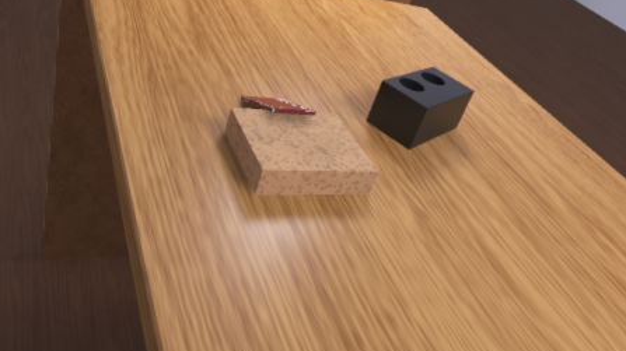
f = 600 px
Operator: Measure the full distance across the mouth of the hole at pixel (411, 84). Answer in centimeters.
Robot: About 3.0 cm
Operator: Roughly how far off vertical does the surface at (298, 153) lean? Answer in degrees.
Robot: About 90 degrees
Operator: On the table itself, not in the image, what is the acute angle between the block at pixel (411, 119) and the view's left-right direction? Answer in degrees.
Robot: About 49 degrees
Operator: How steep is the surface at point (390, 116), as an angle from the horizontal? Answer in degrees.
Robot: About 90 degrees
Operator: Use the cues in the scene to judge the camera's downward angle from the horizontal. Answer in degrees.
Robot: About 32 degrees
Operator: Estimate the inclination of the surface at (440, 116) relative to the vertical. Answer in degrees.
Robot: About 0 degrees
